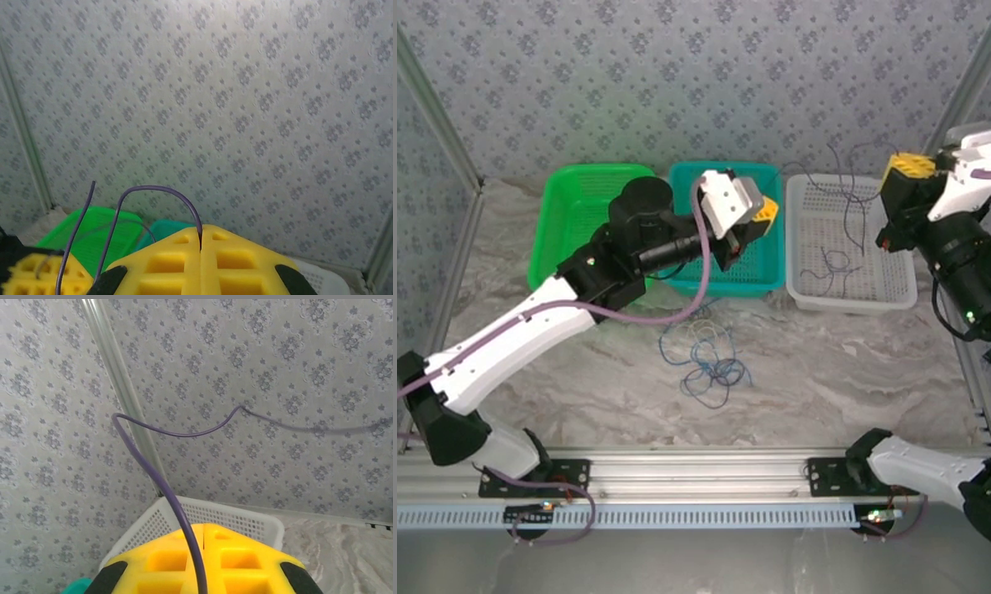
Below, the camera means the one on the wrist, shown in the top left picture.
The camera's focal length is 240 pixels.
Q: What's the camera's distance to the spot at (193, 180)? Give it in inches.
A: About 31 inches
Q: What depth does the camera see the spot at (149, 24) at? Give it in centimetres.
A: About 62 centimetres
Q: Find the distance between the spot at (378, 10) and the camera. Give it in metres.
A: About 0.48 metres
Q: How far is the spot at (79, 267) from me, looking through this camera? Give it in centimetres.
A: About 21 centimetres
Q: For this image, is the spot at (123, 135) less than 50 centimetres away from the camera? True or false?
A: False
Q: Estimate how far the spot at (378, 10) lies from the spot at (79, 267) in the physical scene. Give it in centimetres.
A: About 66 centimetres
